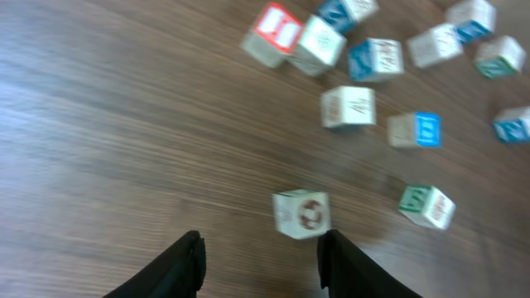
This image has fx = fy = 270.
Which half of the picture would contain the blue-marked cube at column 415, row 127, right or left, after a flip that keeps the top and bottom edges where they are? Left.
In a per-half count of items, which half's total, left or right, does the white cube at column 435, row 46 not add to? Left.
Would a person facing the camera need to reach to their left to get the white cube at column 435, row 46? Yes.
